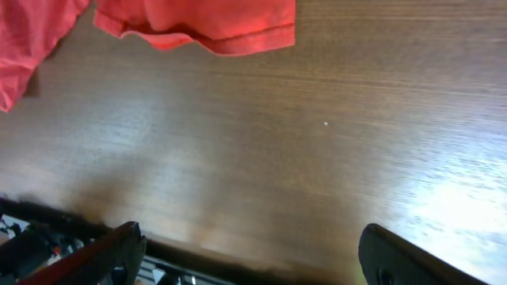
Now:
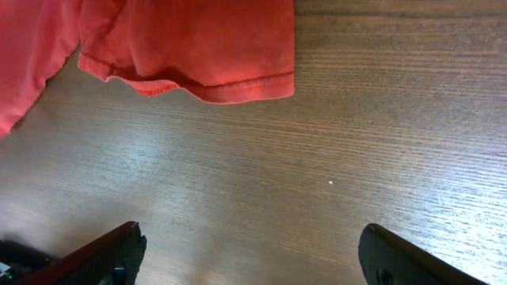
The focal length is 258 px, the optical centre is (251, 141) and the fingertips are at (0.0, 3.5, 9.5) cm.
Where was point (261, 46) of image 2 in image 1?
[265, 1]
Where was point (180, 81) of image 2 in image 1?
[192, 35]
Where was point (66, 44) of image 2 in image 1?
[78, 3]
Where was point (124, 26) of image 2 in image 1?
out of view
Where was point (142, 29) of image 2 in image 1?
out of view
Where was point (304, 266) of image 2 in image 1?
[301, 200]
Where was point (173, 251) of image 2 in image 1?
[184, 197]
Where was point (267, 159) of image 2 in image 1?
[270, 106]
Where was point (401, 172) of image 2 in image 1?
[385, 111]
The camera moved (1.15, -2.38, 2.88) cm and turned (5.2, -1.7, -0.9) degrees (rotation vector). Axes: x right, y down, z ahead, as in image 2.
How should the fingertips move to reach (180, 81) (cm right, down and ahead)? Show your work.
In image 1: (192, 35)
Lens distortion: small
With the camera's turn undone = (192, 35) rotated by (-5.2, 1.7, 0.9) degrees = (203, 61)
Disparity in x = 203 − 180 = 23 px
Pixels from centre = 203 − 251 = -48 px
Depth = (focal length × move right − pixels from centre × move ahead) ÷ disparity = (258 × 1.15 − (-48) × 2.88) ÷ 23 = (296.7 − (-138.24)) ÷ 23 = 434.94 ÷ 23 = 18.9 cm
Right of the camera = (x − centre x) × depth ÷ focal length = (180 − 251) × 18.9 ÷ 258 = -5.2 cm
Down from the camera = (y − centre y) × depth ÷ focal length = (81 − 141) × 18.9 ÷ 258 = -4.4 cm
Offset = (right, down, depth) − fingertips = (-5.2, -4.4, 18.9) − (0.0, 3.5, 9.5) = (-5.2, -7.9, 9.4) cm
If I closed now, would that point be between the fingertips? no
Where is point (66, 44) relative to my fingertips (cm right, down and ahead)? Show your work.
In image 1: (78, 3)
Lens distortion: small
With the camera's turn undone = (78, 3) rotated by (-5.2, 1.7, 0.9) degrees = (98, 32)
Disparity in x = 98 − 66 = 32 px
Pixels from centre = 98 − 251 = -153 px
Depth = (focal length × move right − pixels from centre × move ahead) ÷ disparity = (258 × 1.15 − (-153) × 2.88) ÷ 32 = (296.7 − (-440.64)) ÷ 32 = 737.34 ÷ 32 = 23.0 cm
Right of the camera ≈ -16.7 cm
Down from the camera ≈ -8.8 cm
Offset = (right, down, depth) − fingertips = (-16.7, -8.8, 23.0) − (0.0, 3.5, 9.5) = (-16.7, -12.3, 13.5) cm
If I closed now, would that point be between the fingertips? no
